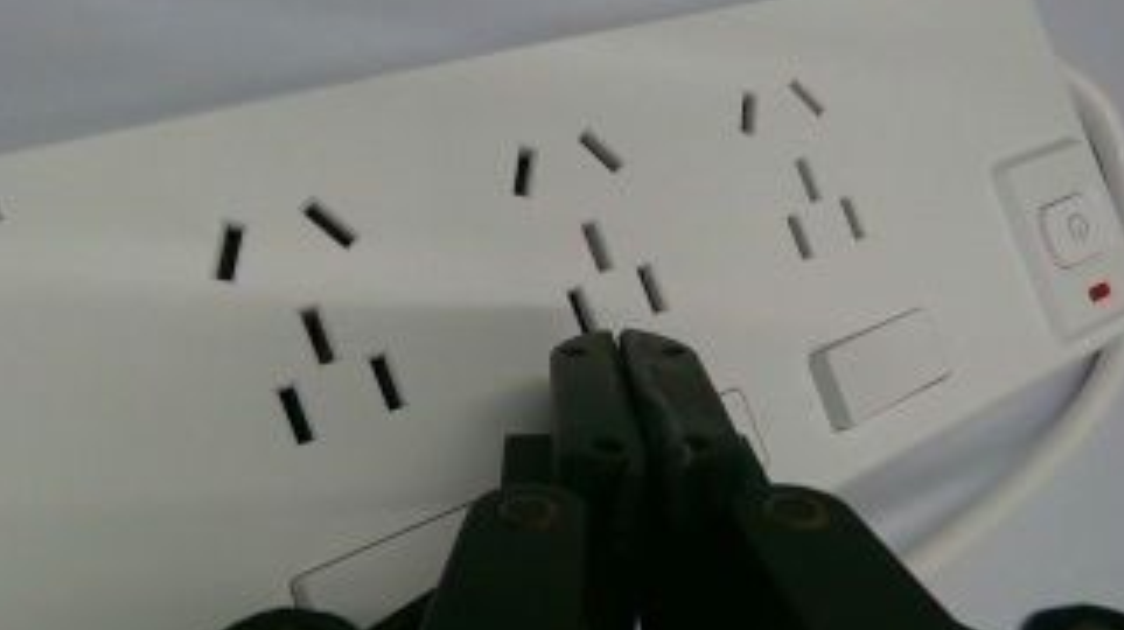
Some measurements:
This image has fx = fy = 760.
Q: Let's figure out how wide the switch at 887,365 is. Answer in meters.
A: 0.013 meters
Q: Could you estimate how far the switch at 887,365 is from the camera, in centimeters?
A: 13.3 centimeters
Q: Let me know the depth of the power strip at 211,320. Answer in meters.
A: 0.098 meters
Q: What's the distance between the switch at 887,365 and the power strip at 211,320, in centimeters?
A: 10.8 centimeters
